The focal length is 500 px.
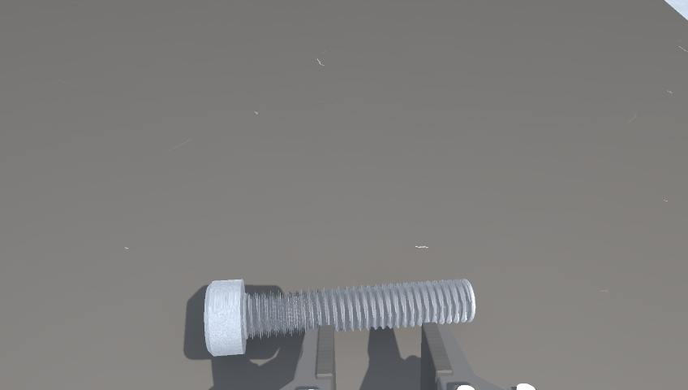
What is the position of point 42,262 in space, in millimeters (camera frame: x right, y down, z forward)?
(-146, 33, 243)

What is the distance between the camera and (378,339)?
0.228m

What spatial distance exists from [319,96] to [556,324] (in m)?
0.204

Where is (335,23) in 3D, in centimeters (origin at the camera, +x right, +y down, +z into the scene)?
(-0.7, -13.9, 40.8)

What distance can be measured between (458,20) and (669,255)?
24.9cm

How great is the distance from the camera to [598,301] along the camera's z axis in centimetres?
24.8

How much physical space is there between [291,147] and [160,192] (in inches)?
3.19

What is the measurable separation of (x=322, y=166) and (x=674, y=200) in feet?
0.692

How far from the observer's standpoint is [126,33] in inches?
14.92

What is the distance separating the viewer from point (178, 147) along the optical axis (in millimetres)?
301

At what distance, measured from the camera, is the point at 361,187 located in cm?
28.9

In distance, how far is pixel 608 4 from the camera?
1.516 ft

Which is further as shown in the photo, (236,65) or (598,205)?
(236,65)

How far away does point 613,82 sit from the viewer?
37.8 cm

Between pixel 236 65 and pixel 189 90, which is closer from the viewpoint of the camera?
pixel 189 90

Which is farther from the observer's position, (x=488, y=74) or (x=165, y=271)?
(x=488, y=74)

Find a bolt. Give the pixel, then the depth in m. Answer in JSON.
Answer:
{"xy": [329, 309], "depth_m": 0.212}

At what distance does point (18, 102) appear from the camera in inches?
12.55
